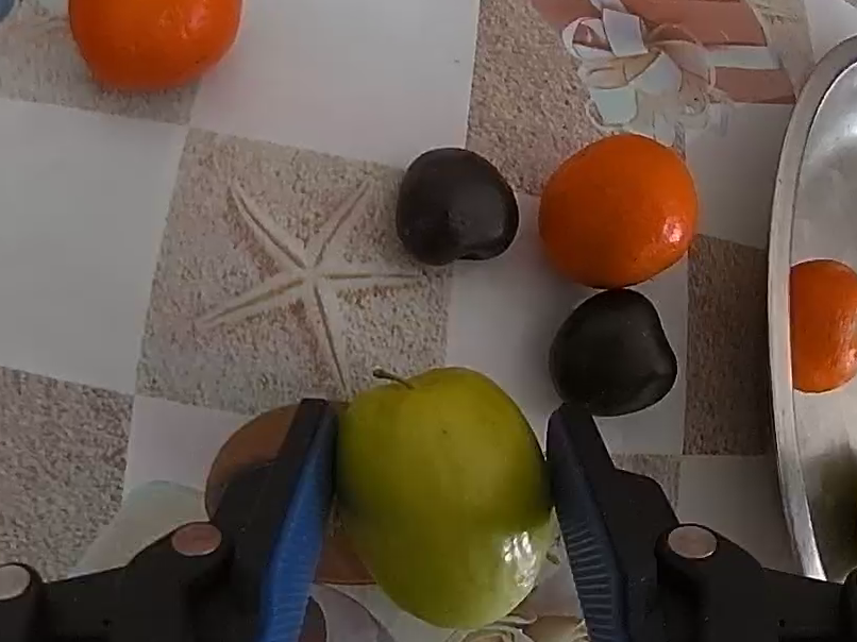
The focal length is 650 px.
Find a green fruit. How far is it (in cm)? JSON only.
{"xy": [444, 506], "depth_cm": 10.1}
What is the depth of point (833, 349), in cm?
14.4
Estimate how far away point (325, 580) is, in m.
0.124
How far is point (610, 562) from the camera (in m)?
0.075
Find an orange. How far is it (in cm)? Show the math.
Location: (616, 218)
Opposite edges: (544, 248), (690, 176)
Apparent size = √((690 - 544)² + (248 - 176)²) = 163 px
Physical size ≈ 3.6 cm
Depth = focal length · physical size / apparent size = 650 · 3.6 / 163 = 14.4 cm
